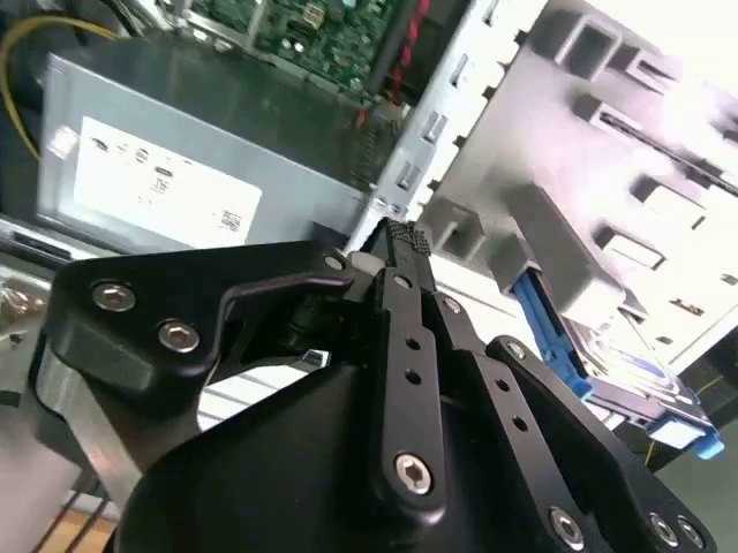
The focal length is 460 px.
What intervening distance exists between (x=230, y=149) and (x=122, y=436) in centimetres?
15.5

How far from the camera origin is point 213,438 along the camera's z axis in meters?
0.064

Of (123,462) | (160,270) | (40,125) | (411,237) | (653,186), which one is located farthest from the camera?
(653,186)

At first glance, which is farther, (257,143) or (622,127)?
(622,127)

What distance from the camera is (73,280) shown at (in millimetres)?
71

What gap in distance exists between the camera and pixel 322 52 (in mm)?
302

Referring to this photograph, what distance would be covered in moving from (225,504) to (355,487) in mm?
19

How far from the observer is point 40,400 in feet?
0.252

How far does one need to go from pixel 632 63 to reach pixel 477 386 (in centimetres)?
29.1

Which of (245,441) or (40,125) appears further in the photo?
(40,125)

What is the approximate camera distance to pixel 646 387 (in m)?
0.283

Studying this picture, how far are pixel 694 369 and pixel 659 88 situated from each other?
1.605m

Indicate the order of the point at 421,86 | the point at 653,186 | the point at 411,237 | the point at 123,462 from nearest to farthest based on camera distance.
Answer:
the point at 123,462, the point at 411,237, the point at 421,86, the point at 653,186

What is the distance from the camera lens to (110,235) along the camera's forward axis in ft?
0.718

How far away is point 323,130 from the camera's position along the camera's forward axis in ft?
0.820

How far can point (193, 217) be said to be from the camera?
214mm

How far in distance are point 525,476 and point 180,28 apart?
306 mm

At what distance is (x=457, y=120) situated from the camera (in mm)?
172

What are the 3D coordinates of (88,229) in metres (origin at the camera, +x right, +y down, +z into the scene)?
(-0.134, -0.021, 0.217)

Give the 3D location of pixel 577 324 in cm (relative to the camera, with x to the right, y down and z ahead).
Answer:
(14.3, 3.4, 31.0)

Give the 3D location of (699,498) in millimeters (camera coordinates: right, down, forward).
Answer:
(1232, 830, 1675)

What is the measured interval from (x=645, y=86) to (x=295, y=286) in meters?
0.324

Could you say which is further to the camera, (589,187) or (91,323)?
(589,187)
